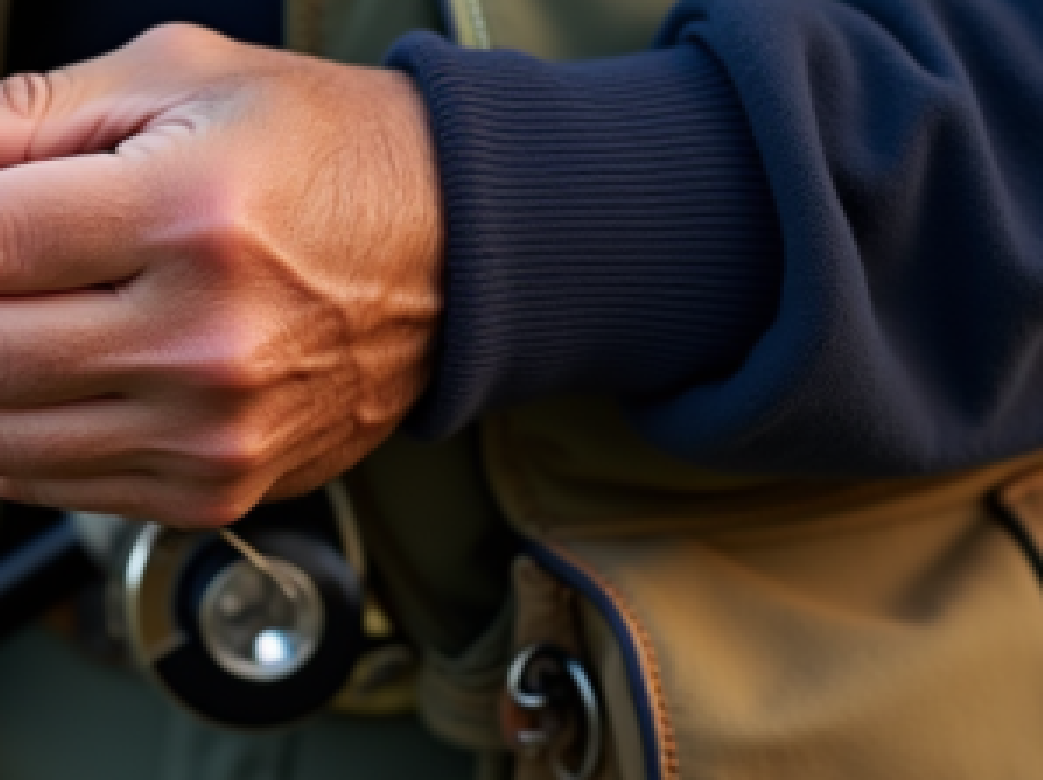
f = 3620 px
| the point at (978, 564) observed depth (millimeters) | 1052 |
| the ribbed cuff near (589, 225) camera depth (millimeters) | 947 |
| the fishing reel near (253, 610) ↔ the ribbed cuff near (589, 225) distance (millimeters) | 176 |
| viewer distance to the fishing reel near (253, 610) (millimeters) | 1050 |
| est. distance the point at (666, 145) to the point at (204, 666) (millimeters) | 219 |
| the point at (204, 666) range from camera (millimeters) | 1056 |
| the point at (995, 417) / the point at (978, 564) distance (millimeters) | 79 |
